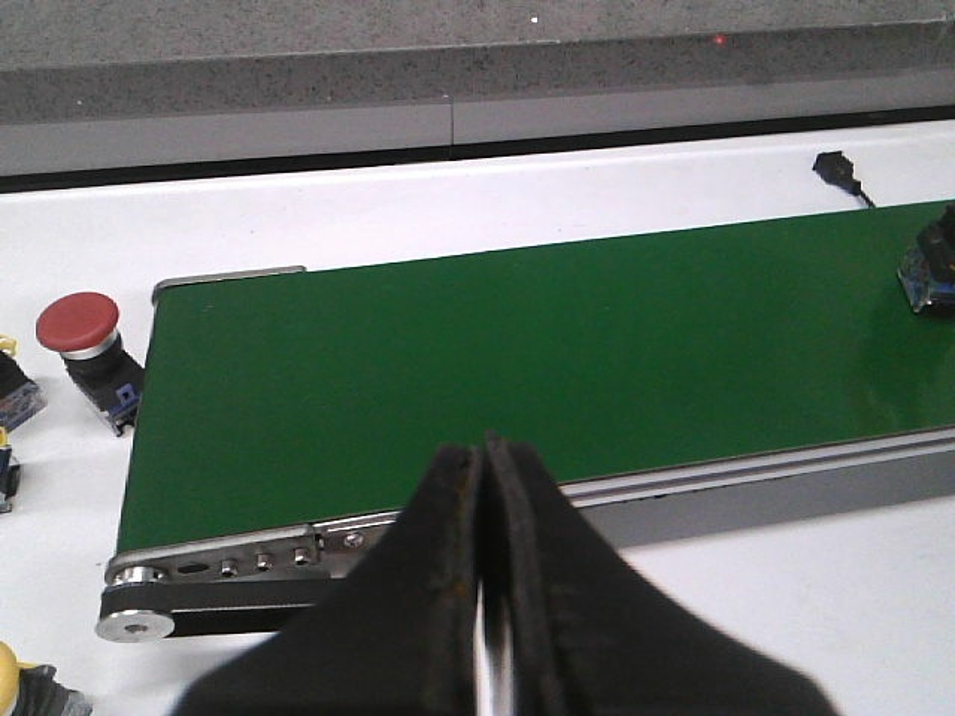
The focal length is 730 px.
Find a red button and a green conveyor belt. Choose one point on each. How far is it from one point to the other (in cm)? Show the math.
Red button: at (78, 321), depth ~ 36.2 cm
Green conveyor belt: at (306, 394), depth ~ 34.2 cm
Difference in the image plane ~ 12.1 cm
Depth difference = 36.2 - 34.2 = 2.0 cm
Straight-line distance = sqrt(difference in the image plane**2 + depth difference**2) = sqrt(12.1**2 + 2.0**2) = 12.3 cm
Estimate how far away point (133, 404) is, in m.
0.398
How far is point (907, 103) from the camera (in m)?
0.612
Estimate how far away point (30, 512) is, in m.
0.374
